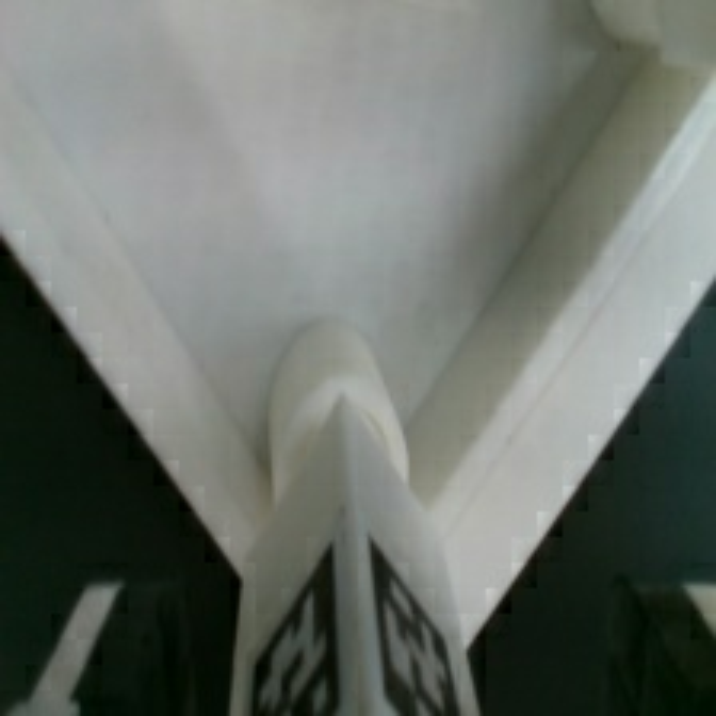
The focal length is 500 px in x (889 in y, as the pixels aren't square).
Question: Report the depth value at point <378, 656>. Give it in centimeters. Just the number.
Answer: 7.0

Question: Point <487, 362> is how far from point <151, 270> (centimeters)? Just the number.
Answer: 8.7

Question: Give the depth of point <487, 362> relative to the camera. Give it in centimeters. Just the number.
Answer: 13.6

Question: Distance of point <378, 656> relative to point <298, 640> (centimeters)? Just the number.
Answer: 1.6

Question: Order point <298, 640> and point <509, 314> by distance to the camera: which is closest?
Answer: point <298, 640>

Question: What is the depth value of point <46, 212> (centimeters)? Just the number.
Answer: 9.7

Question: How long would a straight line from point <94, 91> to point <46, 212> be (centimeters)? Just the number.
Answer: 2.6

